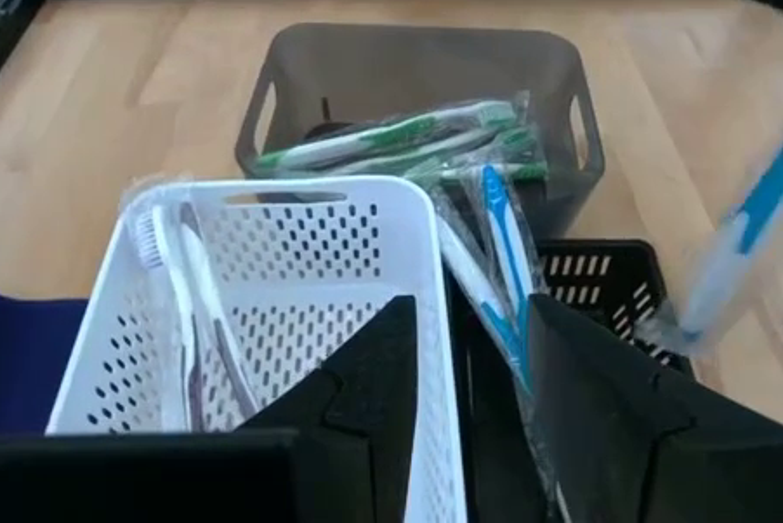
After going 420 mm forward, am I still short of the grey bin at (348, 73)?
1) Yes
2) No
2)
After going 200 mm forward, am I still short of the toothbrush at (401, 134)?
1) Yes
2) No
1)
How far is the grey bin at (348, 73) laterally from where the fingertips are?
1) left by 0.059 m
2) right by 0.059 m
1)
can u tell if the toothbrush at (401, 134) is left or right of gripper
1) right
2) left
2)
